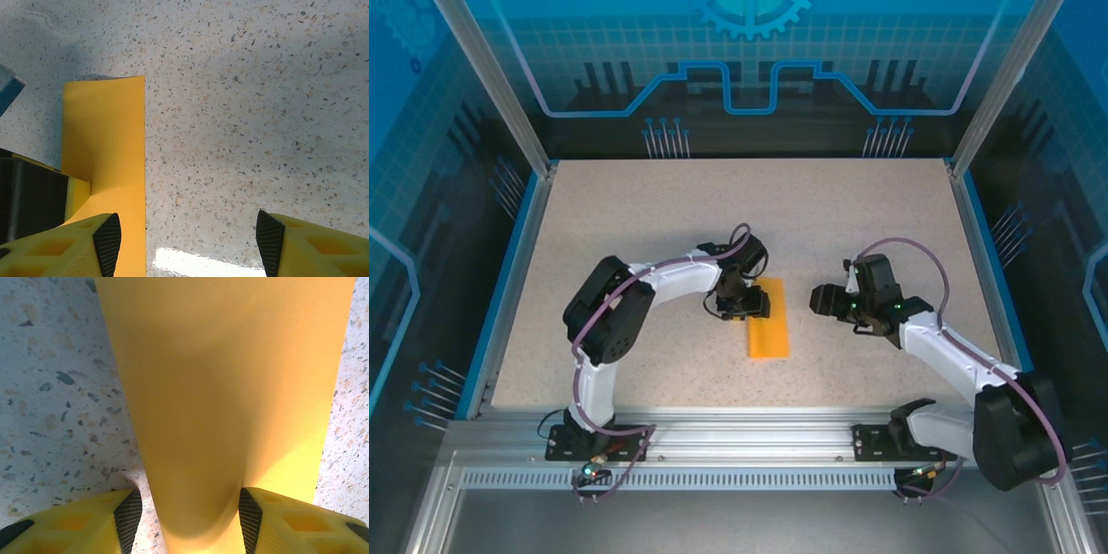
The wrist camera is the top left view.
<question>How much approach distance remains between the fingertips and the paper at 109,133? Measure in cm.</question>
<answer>13.3</answer>
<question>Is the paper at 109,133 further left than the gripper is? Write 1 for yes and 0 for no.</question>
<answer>1</answer>
